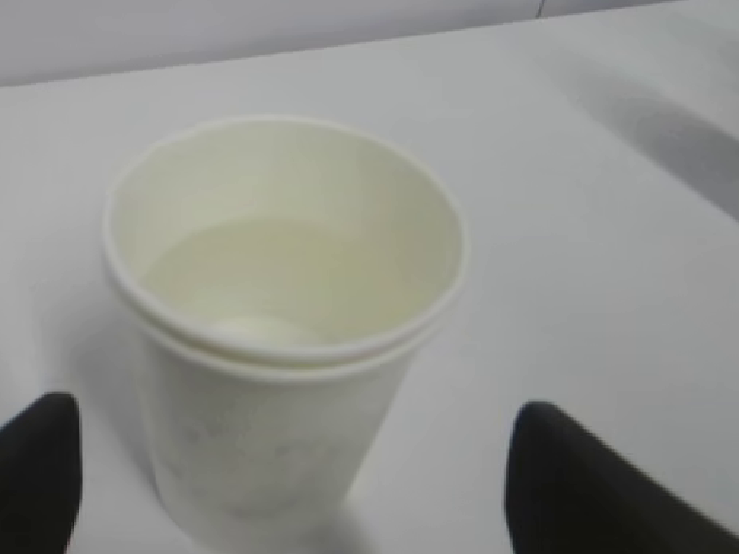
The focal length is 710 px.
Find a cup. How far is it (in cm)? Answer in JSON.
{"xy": [261, 199], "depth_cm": 17.6}
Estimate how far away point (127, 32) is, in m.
0.368
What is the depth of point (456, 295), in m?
0.237
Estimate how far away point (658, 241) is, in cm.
30.2
